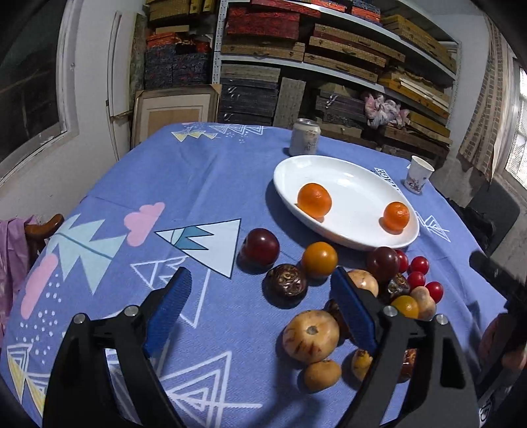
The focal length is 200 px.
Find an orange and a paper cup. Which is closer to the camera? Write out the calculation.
Orange: pixel (313, 200), depth ≈ 24.8 cm
Paper cup: pixel (420, 171), depth ≈ 38.5 cm
Comparison: 24.8 < 38.5
Answer: orange
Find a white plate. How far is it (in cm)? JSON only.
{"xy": [361, 195], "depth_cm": 34.9}
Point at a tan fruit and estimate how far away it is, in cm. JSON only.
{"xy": [310, 339], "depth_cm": 12.8}
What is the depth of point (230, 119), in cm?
131.5
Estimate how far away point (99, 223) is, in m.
0.217
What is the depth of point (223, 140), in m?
0.491
